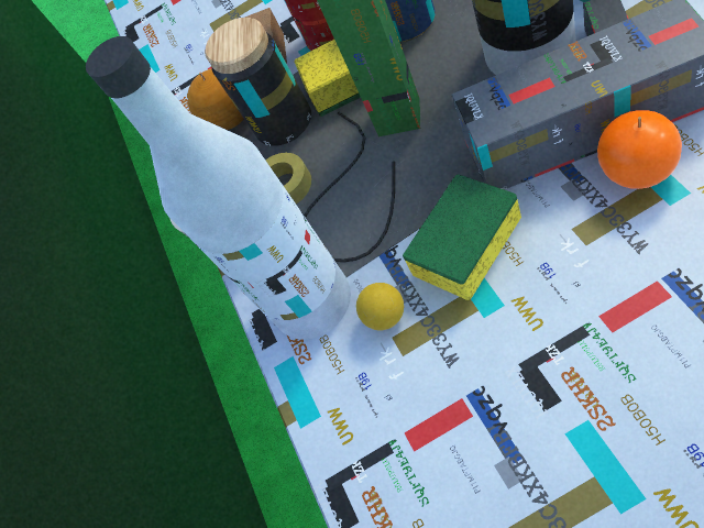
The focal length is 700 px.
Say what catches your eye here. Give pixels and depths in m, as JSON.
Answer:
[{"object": "sponge", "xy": [463, 235], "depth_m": 0.566}, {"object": "box", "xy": [590, 92], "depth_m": 0.555}, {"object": "ball", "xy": [380, 306], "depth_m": 0.557}, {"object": "jar", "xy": [257, 80], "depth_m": 0.653}]

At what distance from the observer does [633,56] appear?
0.559 m

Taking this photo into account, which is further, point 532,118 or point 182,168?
point 532,118

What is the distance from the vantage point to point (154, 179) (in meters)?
1.801

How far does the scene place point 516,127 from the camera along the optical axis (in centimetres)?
56.2

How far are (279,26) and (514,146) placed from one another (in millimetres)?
375

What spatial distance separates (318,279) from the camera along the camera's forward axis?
0.554 metres

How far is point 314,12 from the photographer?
0.723 m

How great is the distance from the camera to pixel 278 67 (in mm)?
665

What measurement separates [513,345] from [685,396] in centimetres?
12.5

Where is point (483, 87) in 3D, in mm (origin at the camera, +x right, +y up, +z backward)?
(112, 151, -594)

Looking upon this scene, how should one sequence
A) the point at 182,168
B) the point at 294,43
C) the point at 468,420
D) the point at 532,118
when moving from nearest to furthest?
the point at 182,168 → the point at 468,420 → the point at 532,118 → the point at 294,43

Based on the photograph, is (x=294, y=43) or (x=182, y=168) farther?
(x=294, y=43)

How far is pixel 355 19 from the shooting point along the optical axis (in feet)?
1.873

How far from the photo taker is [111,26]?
2.226m

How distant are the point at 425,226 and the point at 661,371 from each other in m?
0.211

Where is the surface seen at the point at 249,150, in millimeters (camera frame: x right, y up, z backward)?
(-68, 76, -463)

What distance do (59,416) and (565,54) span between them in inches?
26.42
